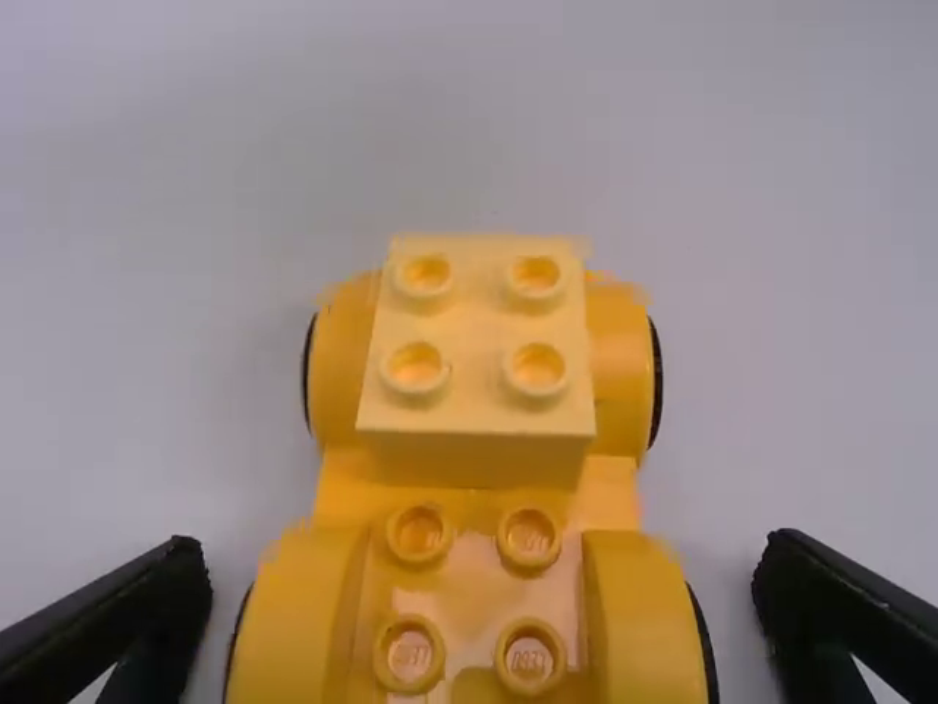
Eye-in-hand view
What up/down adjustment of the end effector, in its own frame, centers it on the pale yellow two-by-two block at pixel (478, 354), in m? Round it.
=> up by 0.04
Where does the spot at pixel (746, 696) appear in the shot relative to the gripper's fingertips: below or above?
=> below
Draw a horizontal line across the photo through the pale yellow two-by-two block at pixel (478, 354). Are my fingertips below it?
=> yes
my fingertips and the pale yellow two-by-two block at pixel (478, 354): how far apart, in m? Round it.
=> 0.04
